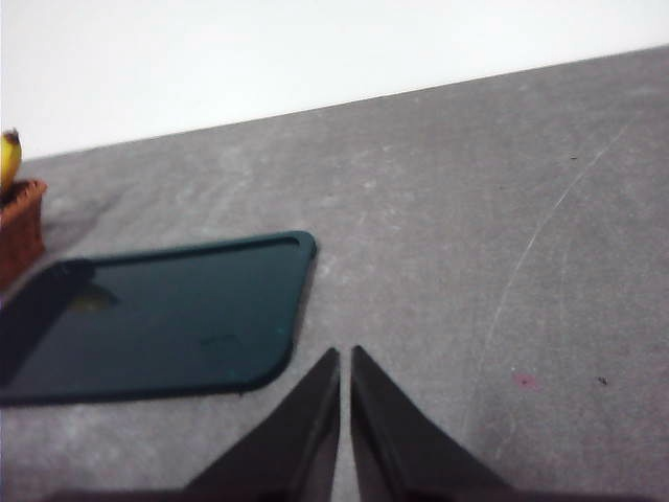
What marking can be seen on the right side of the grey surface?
A long, pale, slightly curved line runs across it.
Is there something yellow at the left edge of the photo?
Yes, there is.
Please tell me whether the point at (496, 401) or the point at (221, 349) is farther from the camera.
The point at (221, 349).
Between the dark tray at (157, 314) and the point at (32, 116), how far is it? No need to be exact. Say it as you would aloud.
Sixty centimetres.
I wonder if the dark tray at (157, 314) is further away from the camera than the point at (477, 456). Answer yes or no.
Yes.
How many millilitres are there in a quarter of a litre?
There are 250 millilitres in a quarter of a litre.
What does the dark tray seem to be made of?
Plastic
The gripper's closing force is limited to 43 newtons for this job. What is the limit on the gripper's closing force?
43 newtons
